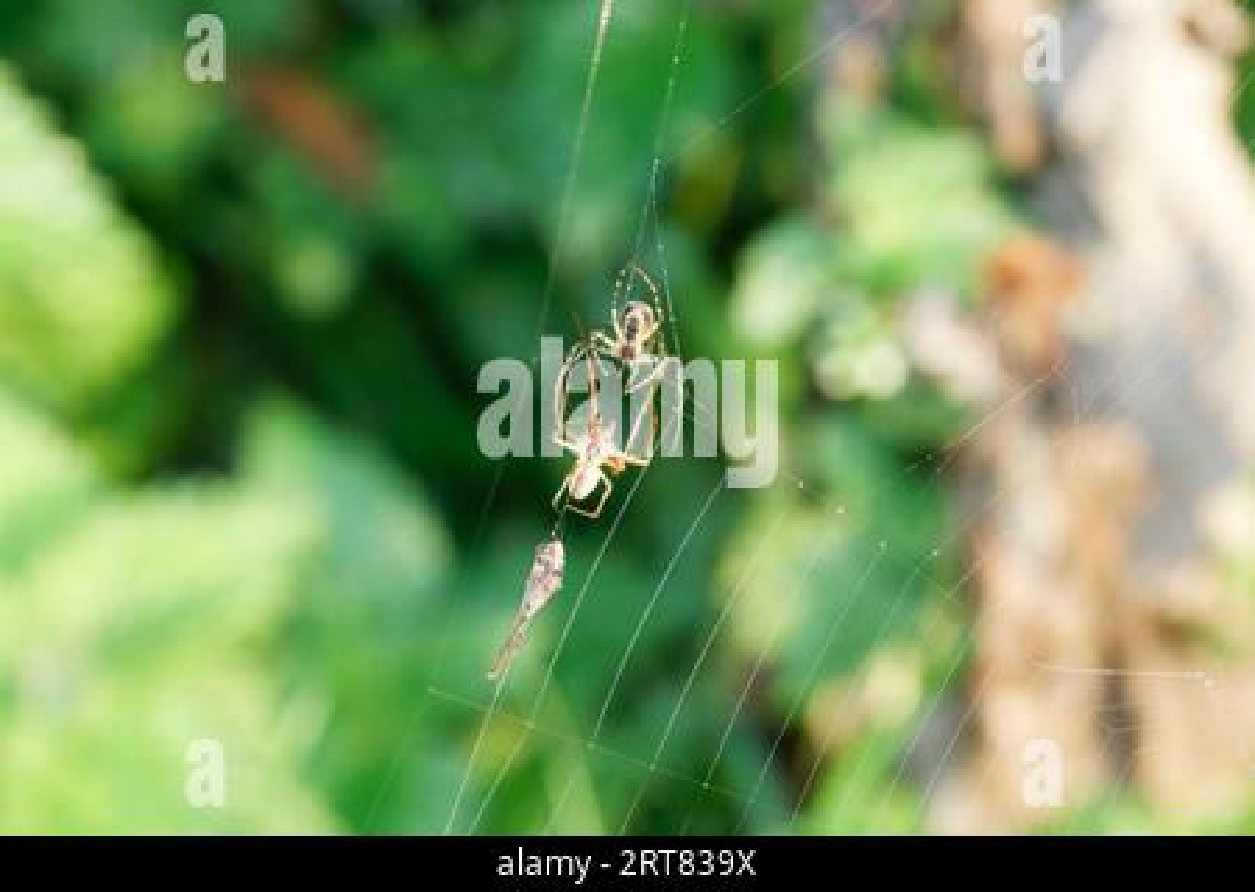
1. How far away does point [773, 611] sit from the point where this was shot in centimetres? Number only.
41.7
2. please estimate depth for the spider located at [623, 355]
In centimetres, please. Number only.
33.6
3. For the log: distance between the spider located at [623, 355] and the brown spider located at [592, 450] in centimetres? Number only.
1.3
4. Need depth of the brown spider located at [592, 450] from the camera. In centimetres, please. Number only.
32.8
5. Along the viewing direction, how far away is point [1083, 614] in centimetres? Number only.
38.8
